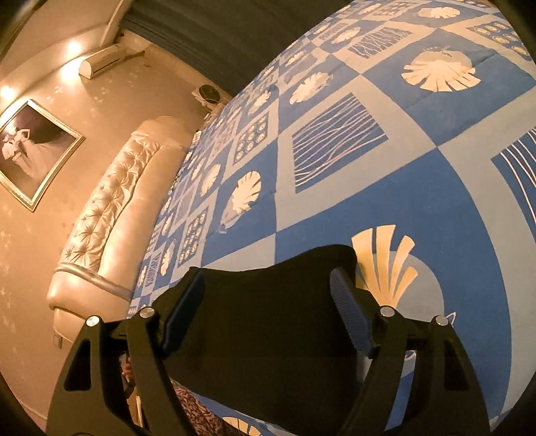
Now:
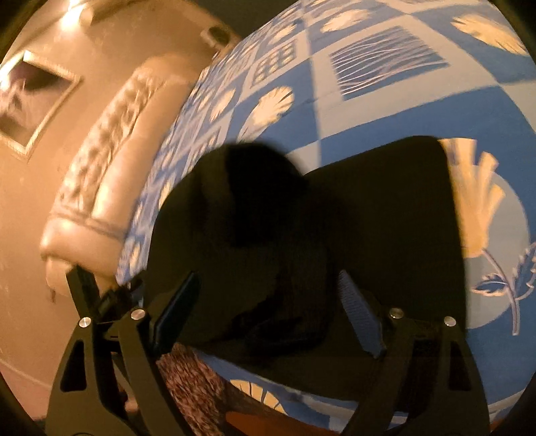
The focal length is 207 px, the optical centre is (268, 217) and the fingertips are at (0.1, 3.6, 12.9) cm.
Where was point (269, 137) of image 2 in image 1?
[242, 225]
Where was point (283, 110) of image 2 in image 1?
[253, 199]
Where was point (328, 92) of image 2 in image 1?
[286, 182]
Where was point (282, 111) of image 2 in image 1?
[252, 200]
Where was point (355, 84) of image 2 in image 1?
[306, 174]
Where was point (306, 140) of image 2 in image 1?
[267, 231]
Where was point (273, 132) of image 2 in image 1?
[244, 221]
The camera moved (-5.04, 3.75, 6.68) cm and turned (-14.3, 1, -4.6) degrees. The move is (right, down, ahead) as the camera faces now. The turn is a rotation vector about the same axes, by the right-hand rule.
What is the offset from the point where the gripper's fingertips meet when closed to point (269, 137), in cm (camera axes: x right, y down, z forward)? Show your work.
Match in image 1: (242, 225)
Lens distortion: too large to triangulate
Depth by eye ~ 29.0 cm
Right of the camera ~ 0.1 cm
Down from the camera ~ -11.8 cm
From the fingertips = (right, down, depth) - fingertips = (0.1, -11.8, 29.0) - (0.1, 3.6, 12.9) = (0.0, -15.4, 16.1) cm
Between the fingers? no
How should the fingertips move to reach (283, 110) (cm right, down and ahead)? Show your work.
Match in image 1: (253, 199)
Lens distortion: too large to triangulate
Depth by eye ~ 29.2 cm
Right of the camera ~ 2.3 cm
Down from the camera ~ -16.7 cm
From the fingertips = (right, down, depth) - fingertips = (2.3, -16.7, 29.2) - (0.1, 3.6, 12.9) = (2.2, -20.3, 16.3) cm
Between the fingers? no
